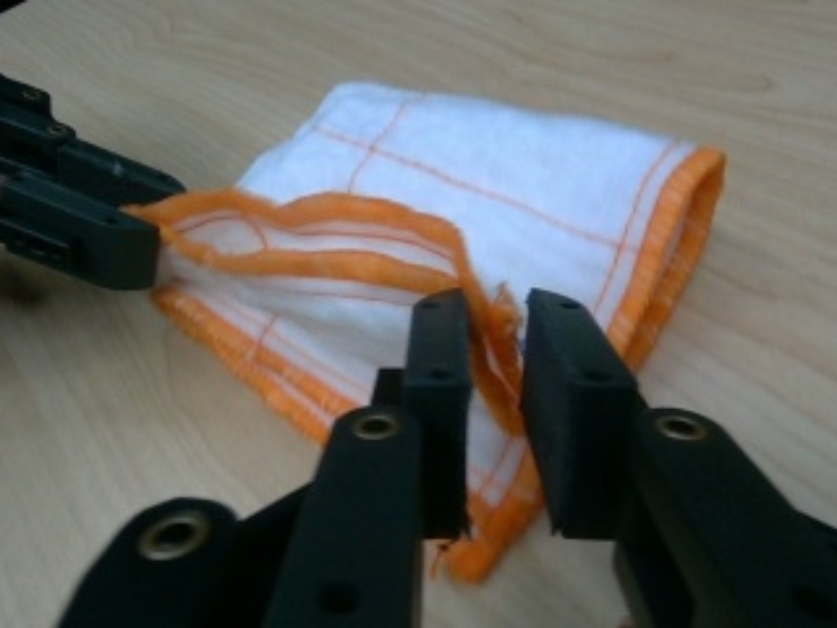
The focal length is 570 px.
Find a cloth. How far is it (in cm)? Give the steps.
Position in the image: (430, 192)
Endpoints: (289, 418), (562, 115)
Size in pixels = √((562 - 289)² + (418 - 115)²) = 408 px
True size ≈ 11.9 cm
Distance from the camera = focal length × true size / size in pixels = 570 × 11.9 / 408 = 16.6 cm
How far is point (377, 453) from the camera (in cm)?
6.6
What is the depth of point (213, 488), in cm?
16.0
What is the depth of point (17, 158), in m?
0.185
